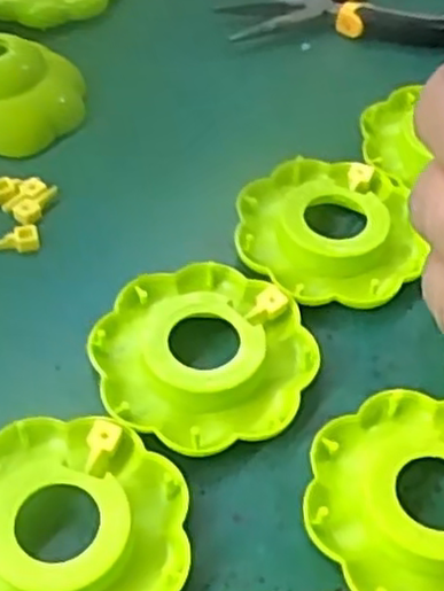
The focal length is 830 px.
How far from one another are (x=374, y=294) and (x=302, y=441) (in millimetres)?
71

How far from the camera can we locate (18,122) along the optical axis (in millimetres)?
397

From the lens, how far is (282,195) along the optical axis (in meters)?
0.385

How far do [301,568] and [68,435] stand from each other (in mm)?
94

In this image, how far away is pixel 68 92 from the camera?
0.416 metres

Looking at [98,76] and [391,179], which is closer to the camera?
[391,179]

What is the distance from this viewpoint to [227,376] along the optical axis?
0.310 m

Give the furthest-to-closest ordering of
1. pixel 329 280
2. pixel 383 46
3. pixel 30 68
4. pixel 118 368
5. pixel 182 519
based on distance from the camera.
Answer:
pixel 383 46, pixel 30 68, pixel 329 280, pixel 118 368, pixel 182 519

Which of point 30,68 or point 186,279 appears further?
point 30,68

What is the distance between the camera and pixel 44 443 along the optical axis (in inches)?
11.70

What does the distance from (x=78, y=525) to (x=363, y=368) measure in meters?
0.126

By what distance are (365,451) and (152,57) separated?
258mm

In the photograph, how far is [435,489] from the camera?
300 millimetres

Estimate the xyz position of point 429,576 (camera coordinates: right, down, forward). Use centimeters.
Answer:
(6.8, 9.3, 27.5)

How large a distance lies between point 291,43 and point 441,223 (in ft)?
1.047

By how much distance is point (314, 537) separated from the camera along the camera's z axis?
10.99 inches

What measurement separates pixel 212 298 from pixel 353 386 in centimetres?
6.5

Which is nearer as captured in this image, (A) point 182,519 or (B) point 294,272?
(A) point 182,519

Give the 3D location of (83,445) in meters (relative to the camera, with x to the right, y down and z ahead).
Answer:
(-0.050, 0.054, 0.297)

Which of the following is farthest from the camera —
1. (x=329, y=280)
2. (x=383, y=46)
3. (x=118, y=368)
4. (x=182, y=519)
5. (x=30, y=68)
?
(x=383, y=46)

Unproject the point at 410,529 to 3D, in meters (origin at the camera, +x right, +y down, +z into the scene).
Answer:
(0.062, 0.077, 0.273)

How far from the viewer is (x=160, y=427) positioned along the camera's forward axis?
0.992 ft

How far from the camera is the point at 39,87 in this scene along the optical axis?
405mm
